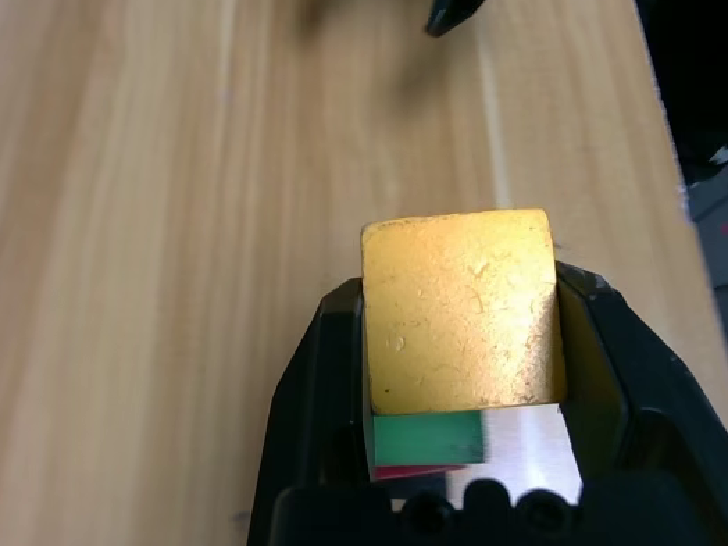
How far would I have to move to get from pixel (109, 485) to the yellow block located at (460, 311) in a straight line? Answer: Somewhere around 0.19m.
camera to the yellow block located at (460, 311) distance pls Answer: The depth is 0.11m.
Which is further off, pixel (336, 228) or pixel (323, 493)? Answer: Looks like pixel (336, 228).
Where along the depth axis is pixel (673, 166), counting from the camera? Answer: 0.27m or so.
